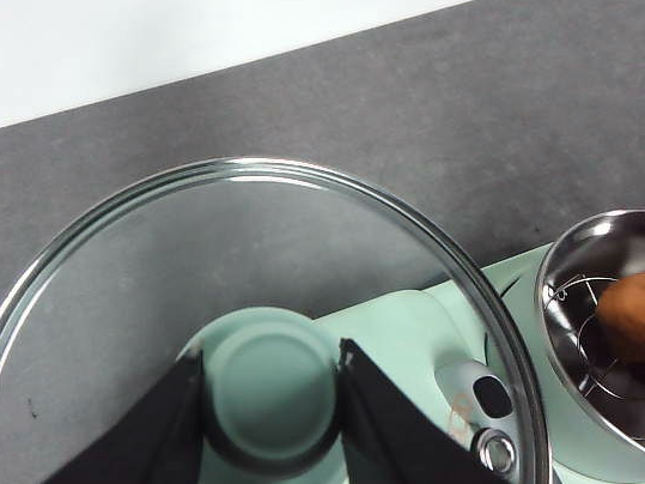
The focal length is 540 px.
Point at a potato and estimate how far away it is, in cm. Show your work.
Location: (626, 316)
Edge pixels: (619, 278), (619, 361)
Size in the image = 361 - 278 = 83 px
True size ≈ 5.6 cm
Distance from the camera = focal length × true size / size in the image = 540 × 5.6 / 83 = 36.4 cm
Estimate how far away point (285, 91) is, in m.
0.57
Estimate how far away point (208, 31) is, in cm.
54.1
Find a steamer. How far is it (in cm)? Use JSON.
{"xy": [584, 244], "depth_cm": 35.5}
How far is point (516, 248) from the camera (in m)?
0.49
